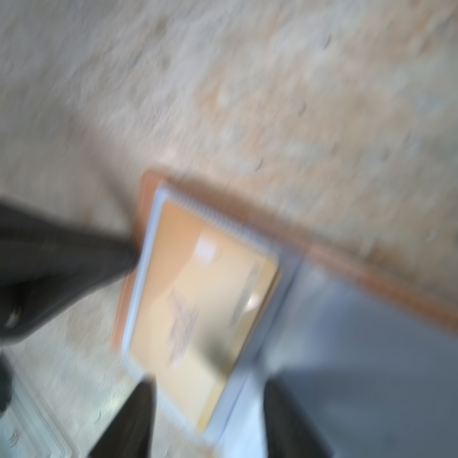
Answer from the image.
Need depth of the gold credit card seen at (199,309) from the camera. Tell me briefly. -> Approximately 106 mm.
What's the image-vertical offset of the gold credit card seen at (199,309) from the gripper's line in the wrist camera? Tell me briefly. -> Moving 18 mm up aligns it.
